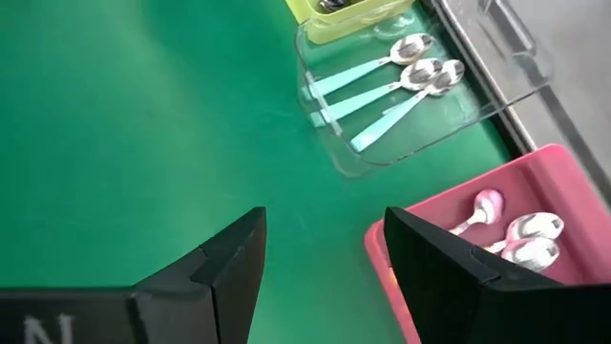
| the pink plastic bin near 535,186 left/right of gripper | right |
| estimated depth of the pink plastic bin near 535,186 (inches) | 16 |
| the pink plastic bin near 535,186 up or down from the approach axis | down |
